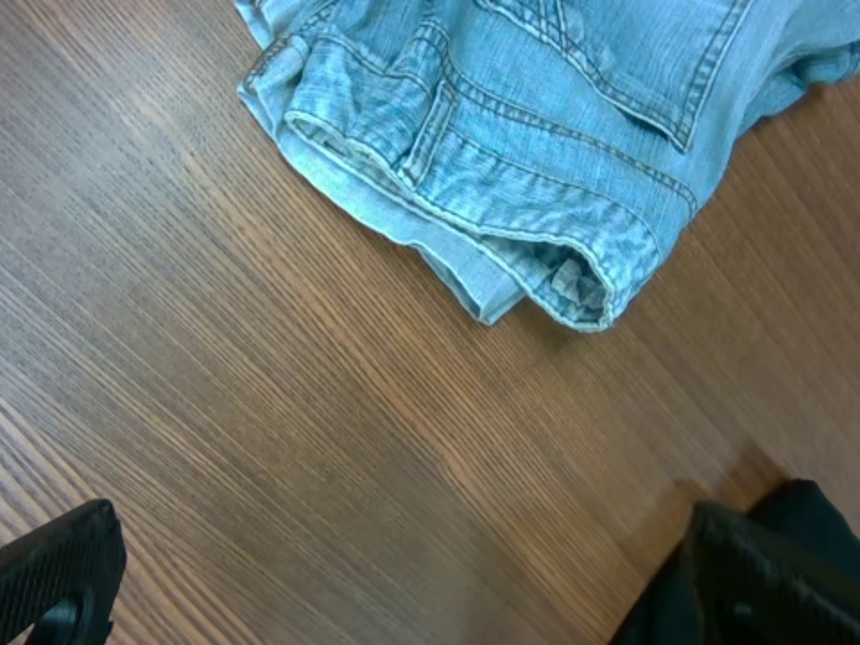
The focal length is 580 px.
Teleop check — nudging the hand 90 millimetres forward, would it still be short of the blue garment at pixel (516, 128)? Reply YES or NO.
=> YES
Is the blue garment rightward of where the gripper currently is? Reply YES or NO.
=> YES
